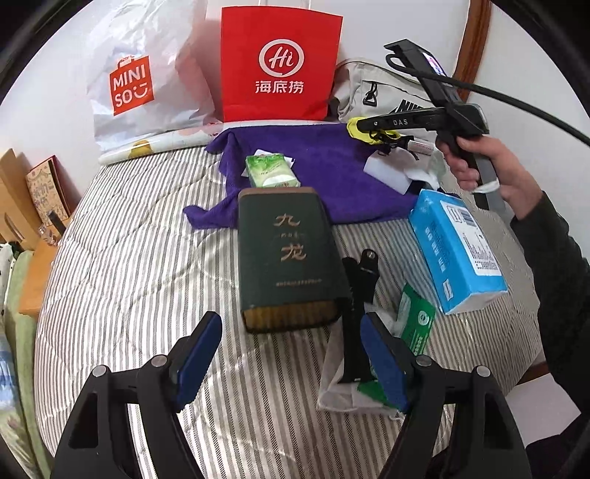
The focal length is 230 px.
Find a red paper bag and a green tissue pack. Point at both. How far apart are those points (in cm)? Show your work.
Red paper bag: at (298, 77), depth ~ 34.2 cm
Green tissue pack: at (267, 170), depth ~ 27.2 cm
Offset in the image plane ~ 24.6 cm
Depth offset = 34.2 - 27.2 = 7.0 cm
Distance = sqrt(offset in the image plane**2 + depth offset**2) = sqrt(24.6**2 + 7.0**2) = 25.6 cm
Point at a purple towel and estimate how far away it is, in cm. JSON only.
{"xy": [328, 158], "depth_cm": 35.7}
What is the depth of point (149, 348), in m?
0.166
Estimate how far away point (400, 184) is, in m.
0.317
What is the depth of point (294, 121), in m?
0.368
